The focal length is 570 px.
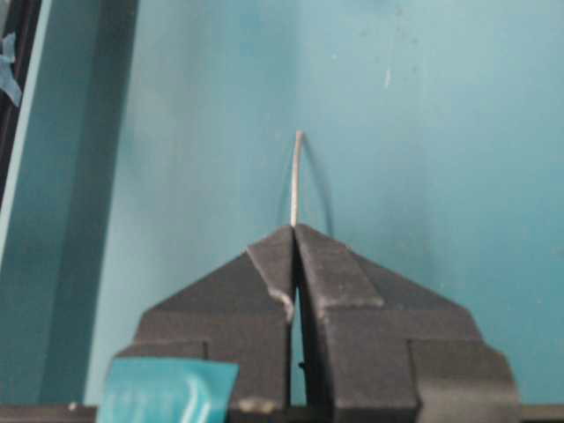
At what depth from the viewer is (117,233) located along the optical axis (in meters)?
0.19

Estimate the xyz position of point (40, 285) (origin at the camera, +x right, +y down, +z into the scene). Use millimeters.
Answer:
(-78, 21, 186)

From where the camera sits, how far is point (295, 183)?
19.7cm

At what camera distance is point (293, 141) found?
204mm

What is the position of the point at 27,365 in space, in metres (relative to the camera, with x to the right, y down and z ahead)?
(-0.078, 0.045, 0.178)

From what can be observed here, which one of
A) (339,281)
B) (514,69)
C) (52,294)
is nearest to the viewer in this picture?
(339,281)

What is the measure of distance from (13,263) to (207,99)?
0.09 metres

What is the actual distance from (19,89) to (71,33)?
43mm

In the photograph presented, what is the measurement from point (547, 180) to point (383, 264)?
0.217 ft

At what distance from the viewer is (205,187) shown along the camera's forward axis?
0.649ft

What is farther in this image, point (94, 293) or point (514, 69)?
point (514, 69)

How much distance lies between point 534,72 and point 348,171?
8.1 centimetres

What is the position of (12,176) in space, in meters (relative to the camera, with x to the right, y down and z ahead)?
(-0.092, -0.015, 0.197)

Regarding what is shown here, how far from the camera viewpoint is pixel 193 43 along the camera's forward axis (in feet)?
0.70

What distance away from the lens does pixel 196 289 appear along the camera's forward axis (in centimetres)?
9.4

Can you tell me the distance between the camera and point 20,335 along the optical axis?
0.593ft

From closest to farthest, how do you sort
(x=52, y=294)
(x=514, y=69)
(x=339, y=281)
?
1. (x=339, y=281)
2. (x=52, y=294)
3. (x=514, y=69)

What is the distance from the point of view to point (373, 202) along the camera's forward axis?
197 mm

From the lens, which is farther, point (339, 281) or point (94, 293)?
point (94, 293)

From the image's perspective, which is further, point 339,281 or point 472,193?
point 472,193

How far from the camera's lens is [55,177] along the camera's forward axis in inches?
7.79

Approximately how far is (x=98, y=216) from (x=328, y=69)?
0.322 feet
